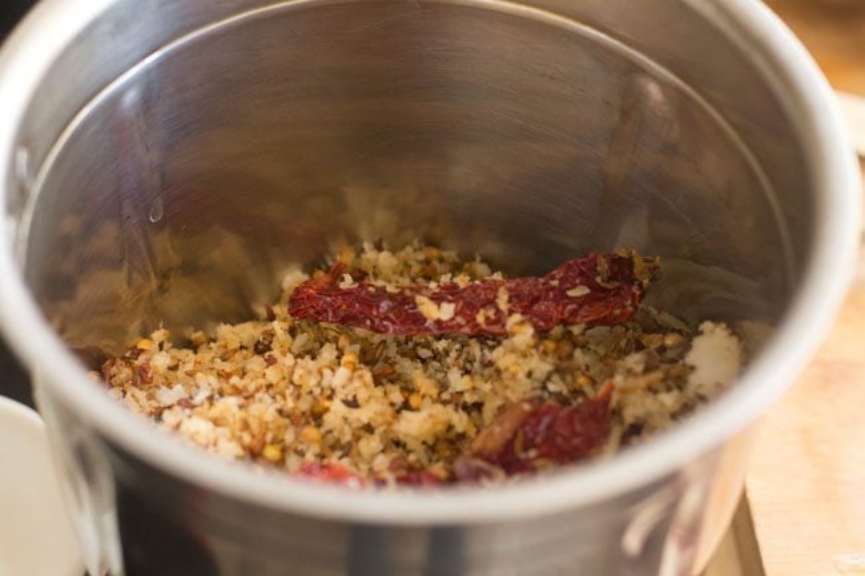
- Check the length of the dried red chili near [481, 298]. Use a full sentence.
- The longest measurement of the dried red chili near [481, 298] is around 5.2 cm.
